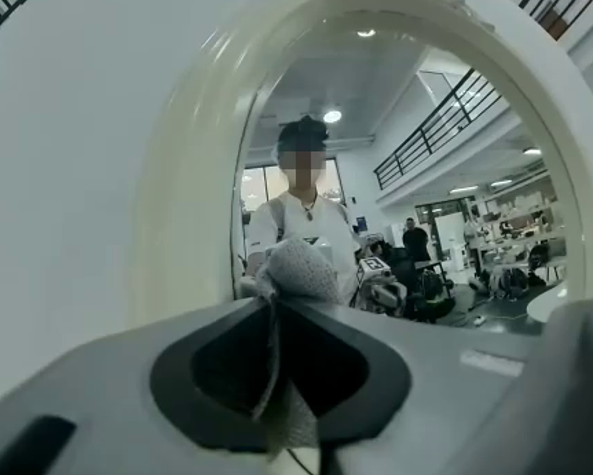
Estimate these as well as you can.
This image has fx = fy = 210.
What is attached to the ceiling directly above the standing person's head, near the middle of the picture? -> A round light
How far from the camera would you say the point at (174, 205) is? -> 0.10 metres.
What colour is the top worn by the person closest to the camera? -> White
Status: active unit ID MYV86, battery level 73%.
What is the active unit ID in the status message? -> MYV86
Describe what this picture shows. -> A gripper holds a piece of light grey fabric in front of a rounded opening, with a person in white standing beyond it and a large workspace with an upper-level railing behind.
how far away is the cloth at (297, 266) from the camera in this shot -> 0.11 metres.
